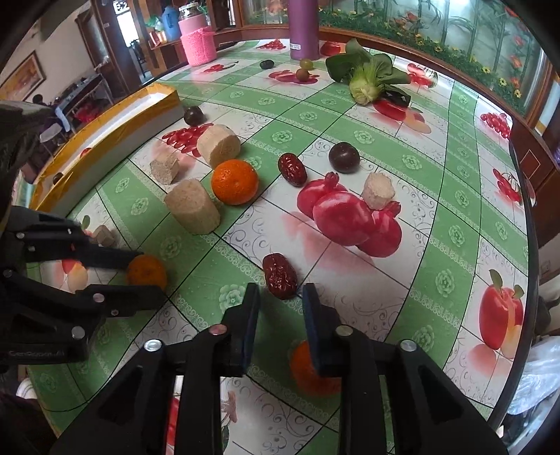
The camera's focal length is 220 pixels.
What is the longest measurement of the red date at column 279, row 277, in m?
0.030 m

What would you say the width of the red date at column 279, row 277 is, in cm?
1.9 cm

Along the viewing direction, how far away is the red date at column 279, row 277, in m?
0.128 m

